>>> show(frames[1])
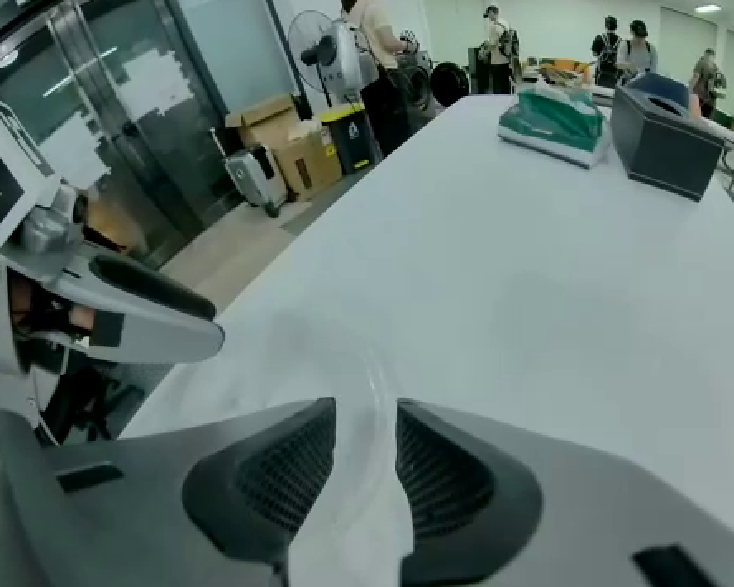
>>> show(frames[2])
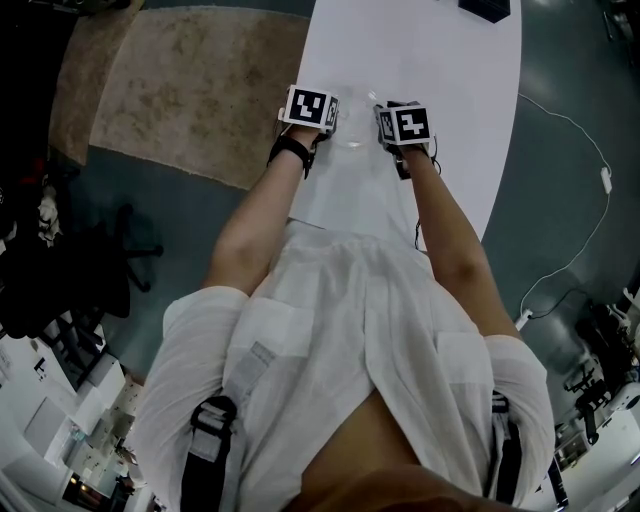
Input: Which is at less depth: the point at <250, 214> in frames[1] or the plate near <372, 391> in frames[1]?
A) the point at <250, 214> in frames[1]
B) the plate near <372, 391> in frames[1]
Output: B
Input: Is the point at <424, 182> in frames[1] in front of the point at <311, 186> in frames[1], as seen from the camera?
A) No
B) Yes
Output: B
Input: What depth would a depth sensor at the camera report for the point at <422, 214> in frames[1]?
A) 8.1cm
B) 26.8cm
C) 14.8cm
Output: B
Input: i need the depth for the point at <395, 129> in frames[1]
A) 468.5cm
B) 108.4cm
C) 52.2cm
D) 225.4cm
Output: D
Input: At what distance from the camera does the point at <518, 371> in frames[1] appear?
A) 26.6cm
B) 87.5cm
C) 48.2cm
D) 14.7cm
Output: D
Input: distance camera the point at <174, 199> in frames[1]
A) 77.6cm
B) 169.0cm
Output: B
